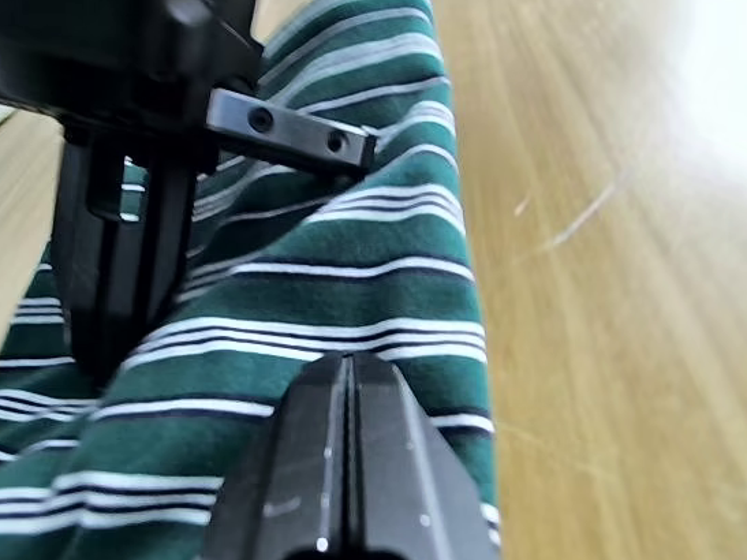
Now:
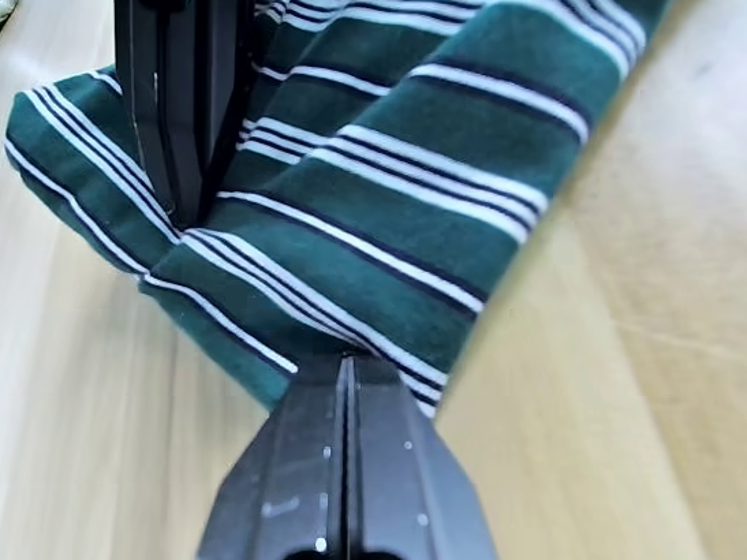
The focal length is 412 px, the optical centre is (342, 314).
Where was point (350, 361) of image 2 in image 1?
on the gripper
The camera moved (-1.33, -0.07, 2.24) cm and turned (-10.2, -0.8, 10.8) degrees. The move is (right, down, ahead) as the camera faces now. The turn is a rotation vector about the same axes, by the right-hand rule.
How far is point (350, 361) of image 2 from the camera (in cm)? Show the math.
In image 1: it moves with the camera, so can't triangulate
Depth ~ 9.0 cm
